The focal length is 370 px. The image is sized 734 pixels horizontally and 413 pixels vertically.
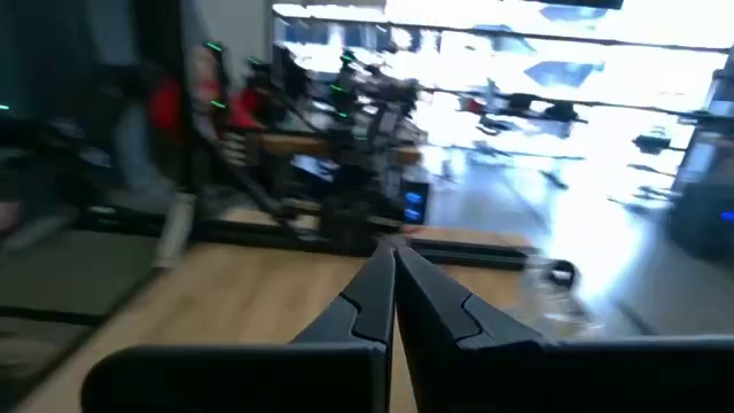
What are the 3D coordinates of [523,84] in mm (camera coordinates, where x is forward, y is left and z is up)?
(3938, -1681, 1261)

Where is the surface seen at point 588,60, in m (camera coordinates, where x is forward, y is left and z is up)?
(3.754, -2.272, 1.451)

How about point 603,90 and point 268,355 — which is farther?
point 603,90

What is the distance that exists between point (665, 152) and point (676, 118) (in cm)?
32.2

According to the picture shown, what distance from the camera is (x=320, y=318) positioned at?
6.5 centimetres

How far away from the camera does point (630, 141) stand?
379.9 centimetres

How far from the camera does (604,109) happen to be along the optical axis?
379.8cm

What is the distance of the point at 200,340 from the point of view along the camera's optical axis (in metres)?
0.520

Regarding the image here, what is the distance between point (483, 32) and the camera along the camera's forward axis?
3.890 metres

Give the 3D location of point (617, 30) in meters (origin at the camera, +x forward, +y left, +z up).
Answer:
(3.682, -2.518, 1.722)

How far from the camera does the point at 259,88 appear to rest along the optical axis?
2144 mm

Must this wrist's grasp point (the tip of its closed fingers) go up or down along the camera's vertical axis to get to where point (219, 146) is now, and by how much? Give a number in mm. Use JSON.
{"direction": "up", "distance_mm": 130}

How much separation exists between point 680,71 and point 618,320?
120.84 inches

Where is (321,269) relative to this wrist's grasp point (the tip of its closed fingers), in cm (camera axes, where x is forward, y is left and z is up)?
(60.6, 9.3, -10.6)

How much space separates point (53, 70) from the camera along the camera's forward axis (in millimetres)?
2476

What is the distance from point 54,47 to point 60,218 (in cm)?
114.4

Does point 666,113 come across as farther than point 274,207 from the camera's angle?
Yes

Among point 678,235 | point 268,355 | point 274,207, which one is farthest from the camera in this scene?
point 678,235

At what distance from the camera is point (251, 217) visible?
2.854 ft

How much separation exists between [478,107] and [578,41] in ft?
3.742

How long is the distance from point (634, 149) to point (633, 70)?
30.92 inches

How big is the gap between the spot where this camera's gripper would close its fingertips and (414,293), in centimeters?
2.6

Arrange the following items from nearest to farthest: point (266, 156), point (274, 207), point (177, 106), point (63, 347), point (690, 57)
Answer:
point (63, 347) < point (177, 106) < point (274, 207) < point (266, 156) < point (690, 57)

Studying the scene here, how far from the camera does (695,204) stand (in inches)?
106.05

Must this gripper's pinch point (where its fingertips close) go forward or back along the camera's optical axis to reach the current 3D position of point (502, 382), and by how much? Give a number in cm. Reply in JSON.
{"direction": "back", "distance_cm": 6.3}

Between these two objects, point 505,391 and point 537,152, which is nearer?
point 505,391

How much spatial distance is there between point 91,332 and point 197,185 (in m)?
0.314
